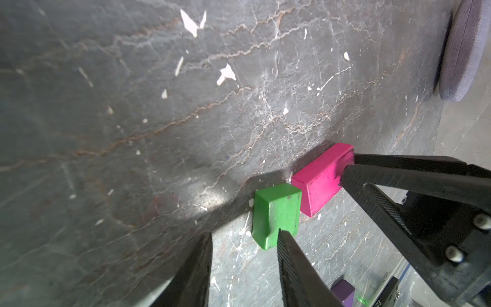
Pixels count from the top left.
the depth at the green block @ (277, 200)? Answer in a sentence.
From the look of it, the green block @ (277, 200) is 100 millimetres from the camera.
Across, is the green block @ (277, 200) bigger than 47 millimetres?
No.
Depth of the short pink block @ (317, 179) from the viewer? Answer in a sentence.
The z-distance from the camera to the short pink block @ (317, 179) is 117 millimetres.
